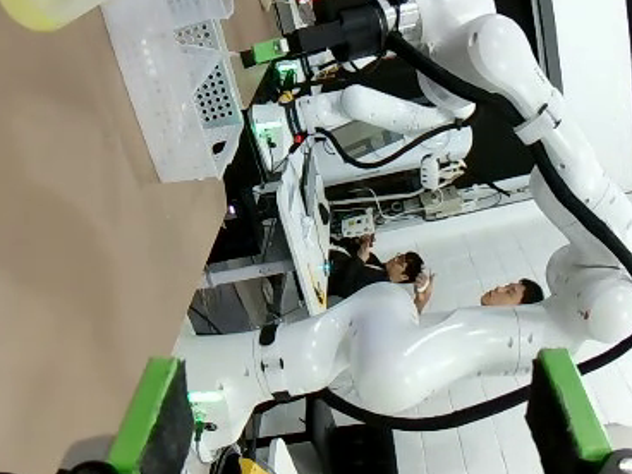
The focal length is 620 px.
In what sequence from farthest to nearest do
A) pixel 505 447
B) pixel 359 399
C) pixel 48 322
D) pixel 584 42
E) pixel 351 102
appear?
1. pixel 584 42
2. pixel 505 447
3. pixel 351 102
4. pixel 359 399
5. pixel 48 322

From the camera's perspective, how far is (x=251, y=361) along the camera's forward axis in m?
0.90

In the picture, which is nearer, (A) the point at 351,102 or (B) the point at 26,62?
(B) the point at 26,62

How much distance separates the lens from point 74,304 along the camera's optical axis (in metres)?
0.48

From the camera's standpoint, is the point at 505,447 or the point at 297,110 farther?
the point at 505,447

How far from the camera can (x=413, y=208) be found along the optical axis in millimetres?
5296

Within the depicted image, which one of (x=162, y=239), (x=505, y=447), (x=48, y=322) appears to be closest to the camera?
(x=48, y=322)

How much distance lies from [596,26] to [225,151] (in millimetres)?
4165

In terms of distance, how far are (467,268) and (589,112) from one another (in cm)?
154.3

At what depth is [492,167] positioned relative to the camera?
4.99 meters

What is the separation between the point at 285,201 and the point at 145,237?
4.657 ft

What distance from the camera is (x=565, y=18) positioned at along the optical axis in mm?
4039

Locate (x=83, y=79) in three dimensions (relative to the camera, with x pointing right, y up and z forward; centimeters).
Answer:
(-23.0, 15.0, 56.7)

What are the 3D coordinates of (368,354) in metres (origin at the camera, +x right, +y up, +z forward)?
(0.073, -0.168, 0.873)

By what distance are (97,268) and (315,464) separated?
3165mm

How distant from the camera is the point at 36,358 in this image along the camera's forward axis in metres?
0.41

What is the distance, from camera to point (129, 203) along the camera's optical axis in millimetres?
632

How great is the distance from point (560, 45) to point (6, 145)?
4430 mm

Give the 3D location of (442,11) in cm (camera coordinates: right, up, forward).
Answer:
(15.9, 28.7, 74.4)

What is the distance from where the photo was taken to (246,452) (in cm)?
115.8

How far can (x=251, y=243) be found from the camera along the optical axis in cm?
299.4

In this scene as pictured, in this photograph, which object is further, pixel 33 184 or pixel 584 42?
pixel 584 42

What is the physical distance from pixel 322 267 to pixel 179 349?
162.3 centimetres
